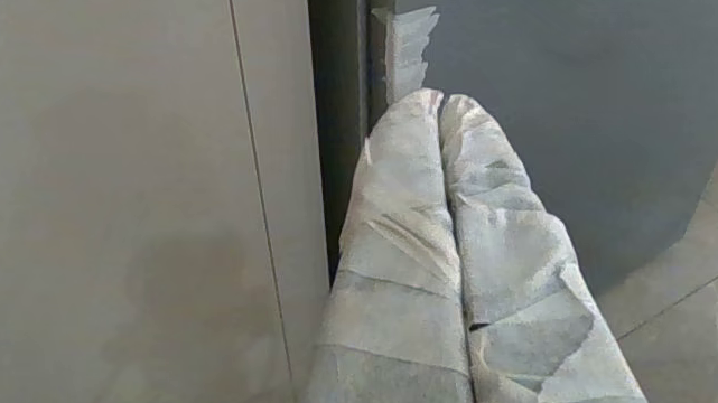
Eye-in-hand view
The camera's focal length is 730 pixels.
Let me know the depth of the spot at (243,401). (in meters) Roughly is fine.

0.97 meters

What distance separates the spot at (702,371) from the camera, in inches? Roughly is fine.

45 inches

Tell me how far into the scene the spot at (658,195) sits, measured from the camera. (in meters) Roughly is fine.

1.07 meters

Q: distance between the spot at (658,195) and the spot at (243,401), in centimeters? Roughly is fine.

66 centimeters

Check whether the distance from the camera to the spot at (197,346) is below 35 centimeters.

No

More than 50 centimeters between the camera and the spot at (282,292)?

Yes

